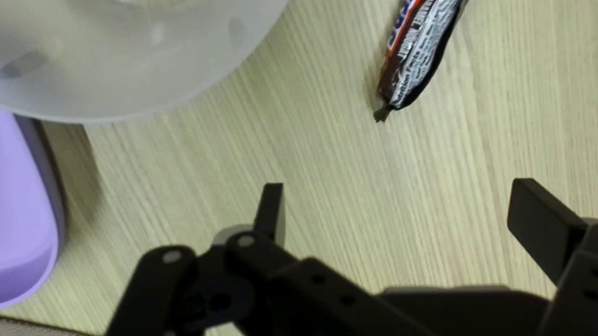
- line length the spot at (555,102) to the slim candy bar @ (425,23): 11 centimetres.
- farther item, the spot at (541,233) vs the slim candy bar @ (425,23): The slim candy bar @ (425,23).
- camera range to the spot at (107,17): 25 centimetres.
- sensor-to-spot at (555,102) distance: 26 centimetres.
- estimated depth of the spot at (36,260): 31 centimetres.
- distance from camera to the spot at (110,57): 26 centimetres.
